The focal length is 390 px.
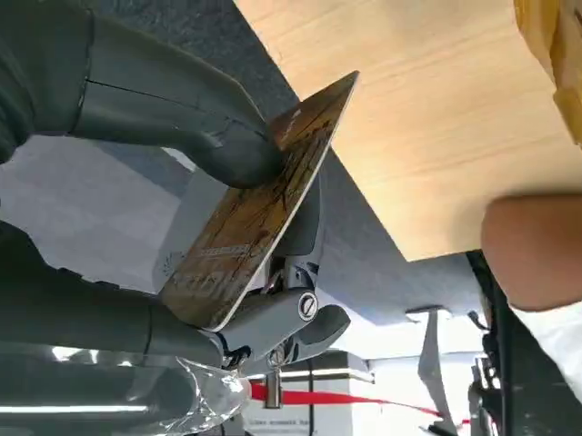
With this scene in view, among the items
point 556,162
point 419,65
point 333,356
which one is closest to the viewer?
point 419,65

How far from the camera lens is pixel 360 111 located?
31.3cm

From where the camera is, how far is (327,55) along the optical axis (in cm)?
26.6

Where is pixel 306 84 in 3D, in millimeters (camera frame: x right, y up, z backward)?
(10, 98, -288)

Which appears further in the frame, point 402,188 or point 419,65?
point 402,188

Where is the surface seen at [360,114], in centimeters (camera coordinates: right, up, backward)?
(5.5, 8.2, -31.7)

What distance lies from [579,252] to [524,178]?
83 millimetres

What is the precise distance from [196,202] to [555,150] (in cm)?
115.8

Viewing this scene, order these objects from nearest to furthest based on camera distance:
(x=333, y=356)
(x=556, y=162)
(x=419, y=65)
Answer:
1. (x=419, y=65)
2. (x=556, y=162)
3. (x=333, y=356)

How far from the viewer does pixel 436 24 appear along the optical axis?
0.816 ft

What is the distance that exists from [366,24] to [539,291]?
312 millimetres

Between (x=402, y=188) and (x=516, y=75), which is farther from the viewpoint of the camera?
(x=402, y=188)

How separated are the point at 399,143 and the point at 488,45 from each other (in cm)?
10.5

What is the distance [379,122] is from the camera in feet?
1.065

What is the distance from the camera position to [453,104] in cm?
31.0

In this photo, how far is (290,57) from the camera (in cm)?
26.7

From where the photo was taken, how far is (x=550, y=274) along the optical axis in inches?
15.13

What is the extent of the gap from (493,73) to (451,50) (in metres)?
0.041

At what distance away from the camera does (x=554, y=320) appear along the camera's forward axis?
1.296 ft

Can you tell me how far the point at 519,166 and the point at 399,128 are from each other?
13.6cm

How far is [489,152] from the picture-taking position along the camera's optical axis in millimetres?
363

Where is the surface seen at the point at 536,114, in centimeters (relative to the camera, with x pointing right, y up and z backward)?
(19.3, 8.2, -32.2)

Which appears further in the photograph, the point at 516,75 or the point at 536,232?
the point at 536,232
